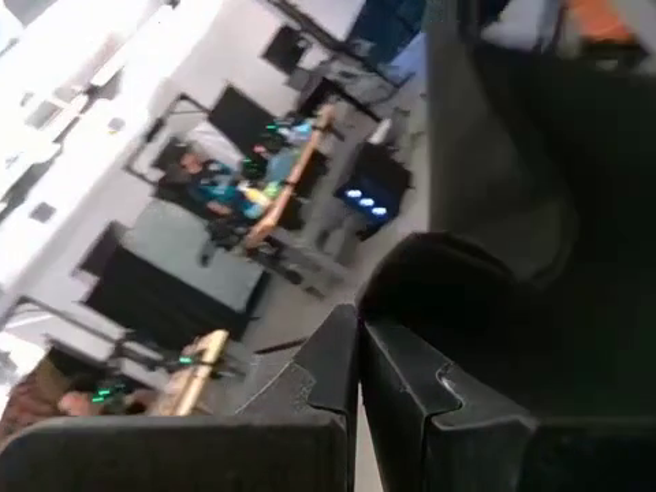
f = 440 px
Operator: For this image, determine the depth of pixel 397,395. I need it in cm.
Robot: 7.0 cm
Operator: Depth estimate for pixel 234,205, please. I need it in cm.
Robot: 417.3 cm
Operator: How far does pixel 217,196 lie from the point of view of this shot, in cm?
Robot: 417.3 cm
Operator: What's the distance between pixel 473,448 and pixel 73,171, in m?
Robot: 4.857 m
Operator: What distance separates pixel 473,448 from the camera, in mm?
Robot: 45 mm
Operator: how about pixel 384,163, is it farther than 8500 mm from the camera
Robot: No
